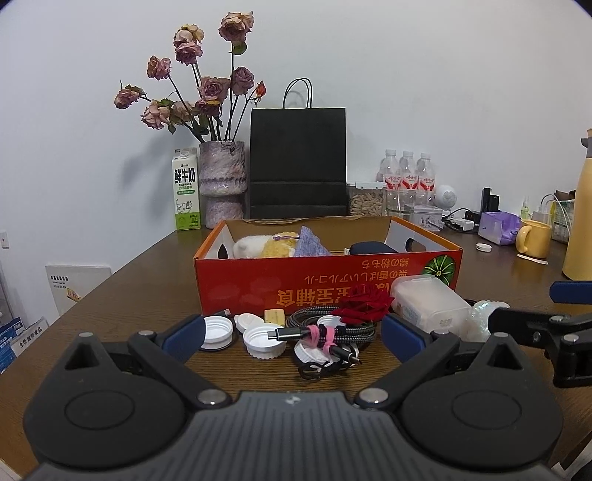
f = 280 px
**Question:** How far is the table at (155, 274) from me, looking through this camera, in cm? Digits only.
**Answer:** 42.3

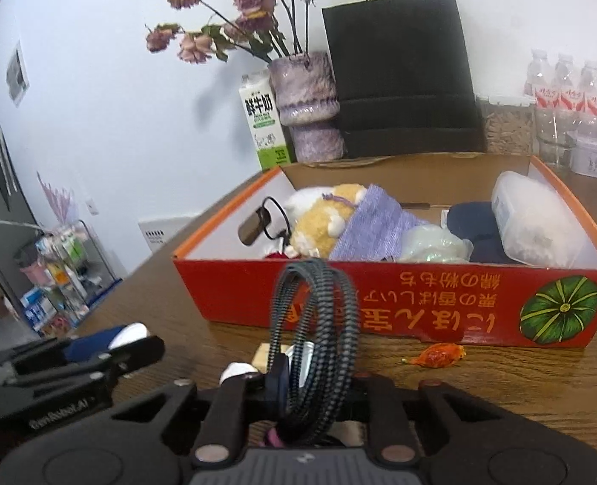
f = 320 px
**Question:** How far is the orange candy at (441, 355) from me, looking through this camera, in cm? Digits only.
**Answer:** 17.4

